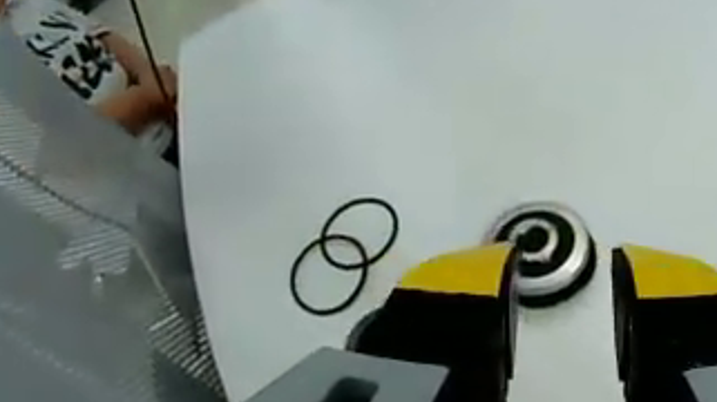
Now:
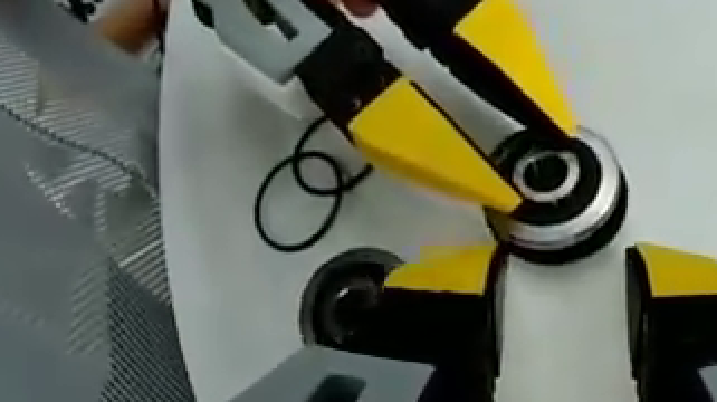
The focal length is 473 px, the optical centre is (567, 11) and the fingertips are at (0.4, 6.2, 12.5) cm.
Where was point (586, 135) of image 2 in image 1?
[562, 209]
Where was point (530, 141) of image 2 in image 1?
[519, 217]
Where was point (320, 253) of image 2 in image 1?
[352, 315]
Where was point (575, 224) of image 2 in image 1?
[557, 275]
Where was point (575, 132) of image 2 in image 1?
[553, 207]
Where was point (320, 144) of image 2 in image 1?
[343, 228]
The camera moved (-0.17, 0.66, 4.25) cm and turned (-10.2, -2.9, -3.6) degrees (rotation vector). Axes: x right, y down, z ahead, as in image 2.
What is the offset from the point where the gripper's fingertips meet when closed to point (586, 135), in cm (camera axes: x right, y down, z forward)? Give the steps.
Same point in image 1: (562, 209)
Lens distortion: too large to triangulate
Estimated depth ≈ 14.0 cm
Right of the camera = (x - centre x) · depth / focal length = (586 - 567) · 14.0 / 473 = 0.6 cm
Down from the camera = (y - centre y) · depth / focal length = (135 - 11) · 14.0 / 473 = 3.7 cm
From the fingertips = (right, down, depth) - fingertips = (0.6, 3.7, 14.0) - (0.4, 6.2, 12.5) = (0.2, -2.5, 1.5) cm
Between the fingers? no
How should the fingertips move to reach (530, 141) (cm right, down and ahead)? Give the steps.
Same point in image 1: (519, 217)
Lens distortion: too large to triangulate
Estimated depth ≈ 13.9 cm
Right of the camera = (x - centre x) · depth / focal length = (530 - 567) · 13.9 / 473 = -1.1 cm
Down from the camera = (y - centre y) · depth / focal length = (141 - 11) · 13.9 / 473 = 3.8 cm
From the fingertips = (right, down, depth) - fingertips = (-1.1, 3.8, 13.9) - (0.4, 6.2, 12.5) = (-1.5, -2.4, 1.4) cm
Between the fingers? no
